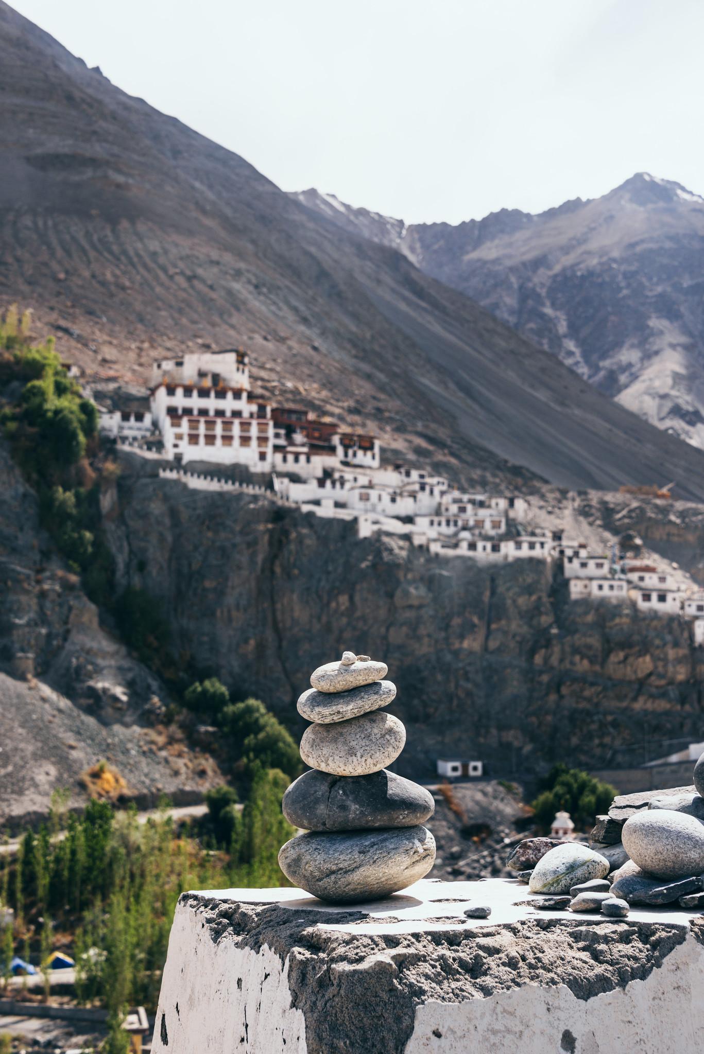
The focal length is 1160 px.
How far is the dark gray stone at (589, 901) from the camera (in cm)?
871.1
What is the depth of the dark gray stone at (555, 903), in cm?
903.1
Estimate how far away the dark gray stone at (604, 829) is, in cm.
1128.9
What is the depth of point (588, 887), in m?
9.602
